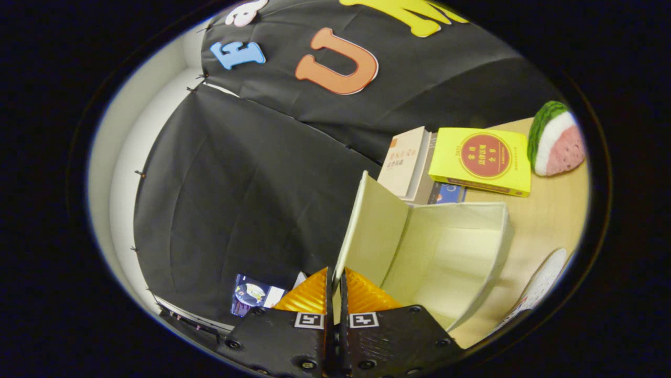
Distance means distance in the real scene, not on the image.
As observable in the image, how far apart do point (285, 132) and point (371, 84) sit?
0.526 m

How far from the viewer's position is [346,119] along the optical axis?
2.337ft

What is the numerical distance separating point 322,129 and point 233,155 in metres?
0.519

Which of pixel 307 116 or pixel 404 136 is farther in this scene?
pixel 307 116

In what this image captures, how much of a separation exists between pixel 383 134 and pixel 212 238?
1114 millimetres

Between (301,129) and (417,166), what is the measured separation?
643mm

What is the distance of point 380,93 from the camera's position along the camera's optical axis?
509mm

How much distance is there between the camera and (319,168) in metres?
0.874

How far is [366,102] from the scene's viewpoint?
580mm

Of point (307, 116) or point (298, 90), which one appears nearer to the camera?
point (298, 90)

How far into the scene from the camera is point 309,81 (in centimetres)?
55.6

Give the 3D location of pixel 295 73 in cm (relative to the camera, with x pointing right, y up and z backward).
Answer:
(-19.3, 58.8, -52.0)

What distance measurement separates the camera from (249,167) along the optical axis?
0.810 meters

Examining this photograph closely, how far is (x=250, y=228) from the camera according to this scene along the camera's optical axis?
824 mm

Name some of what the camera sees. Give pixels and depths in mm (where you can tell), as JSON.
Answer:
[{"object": "cream fabric storage box", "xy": [472, 262]}, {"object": "table", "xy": [551, 220]}, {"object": "beige book", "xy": [406, 160], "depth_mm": 497}, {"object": "yellow book", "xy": [483, 160]}, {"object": "plush watermelon slice", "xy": [557, 138]}]

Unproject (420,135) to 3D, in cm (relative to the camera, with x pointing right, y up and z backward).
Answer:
(26.0, 21.3, -47.3)

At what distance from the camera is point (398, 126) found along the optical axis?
631 millimetres

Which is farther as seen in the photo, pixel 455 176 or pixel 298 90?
pixel 298 90
